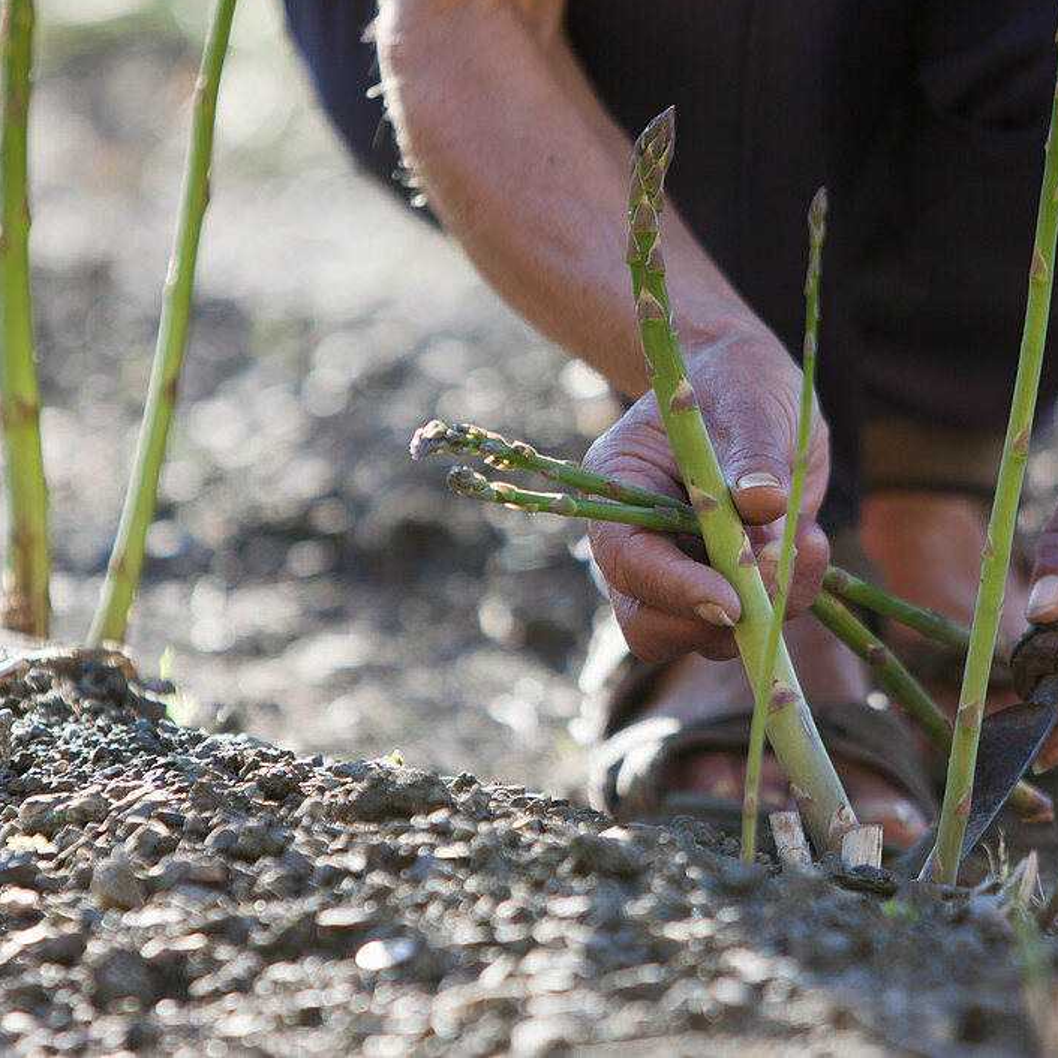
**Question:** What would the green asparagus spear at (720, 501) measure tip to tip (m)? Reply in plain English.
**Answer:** The longest side of the green asparagus spear at (720, 501) is approximately 0.220 m.

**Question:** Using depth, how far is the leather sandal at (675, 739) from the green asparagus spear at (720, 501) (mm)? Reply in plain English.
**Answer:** A straight line from the leather sandal at (675, 739) to the green asparagus spear at (720, 501) would be 245 mm long.

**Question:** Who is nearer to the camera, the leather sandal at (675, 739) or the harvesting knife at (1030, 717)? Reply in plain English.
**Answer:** In the comparison between the leather sandal at (675, 739) and the harvesting knife at (1030, 717), the closer to the camera is the harvesting knife.

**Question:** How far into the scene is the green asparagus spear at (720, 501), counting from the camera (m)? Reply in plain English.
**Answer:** The green asparagus spear at (720, 501) lies at roughly 0.690 m from the camera.

